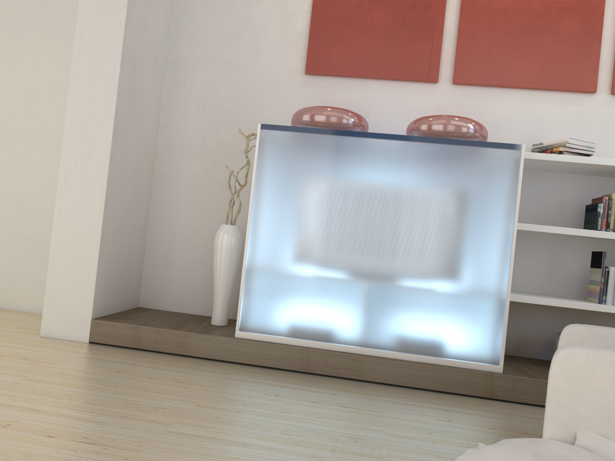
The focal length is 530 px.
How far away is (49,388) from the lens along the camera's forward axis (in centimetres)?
256

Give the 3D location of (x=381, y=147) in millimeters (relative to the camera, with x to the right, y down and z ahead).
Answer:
(463, -520, 3352)

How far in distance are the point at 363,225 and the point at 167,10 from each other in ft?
7.86

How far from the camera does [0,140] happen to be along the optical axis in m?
4.45

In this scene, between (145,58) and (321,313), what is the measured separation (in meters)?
2.26

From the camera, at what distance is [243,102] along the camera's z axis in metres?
4.18

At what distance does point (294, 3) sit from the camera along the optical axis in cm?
415

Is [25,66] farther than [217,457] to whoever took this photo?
Yes

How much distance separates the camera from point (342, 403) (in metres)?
2.81

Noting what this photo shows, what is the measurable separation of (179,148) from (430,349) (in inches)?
96.4

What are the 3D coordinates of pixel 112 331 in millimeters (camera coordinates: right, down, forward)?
(-1289, 667, 3513)

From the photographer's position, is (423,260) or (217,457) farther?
(423,260)

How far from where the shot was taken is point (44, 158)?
440 centimetres

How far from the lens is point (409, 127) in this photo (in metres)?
3.57

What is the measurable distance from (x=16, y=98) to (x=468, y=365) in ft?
13.4

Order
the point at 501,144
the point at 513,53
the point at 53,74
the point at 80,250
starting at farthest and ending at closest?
the point at 53,74 > the point at 513,53 > the point at 80,250 > the point at 501,144

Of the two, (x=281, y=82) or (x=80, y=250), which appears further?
(x=281, y=82)

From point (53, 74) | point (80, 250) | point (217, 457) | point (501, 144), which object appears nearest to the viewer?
point (217, 457)

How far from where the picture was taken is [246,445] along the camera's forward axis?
2122mm

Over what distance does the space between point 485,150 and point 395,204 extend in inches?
25.0

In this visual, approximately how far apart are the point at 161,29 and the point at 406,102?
197 centimetres

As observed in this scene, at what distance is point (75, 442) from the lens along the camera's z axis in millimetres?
1979

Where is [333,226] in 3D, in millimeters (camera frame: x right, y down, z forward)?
(162, -25, 3375)
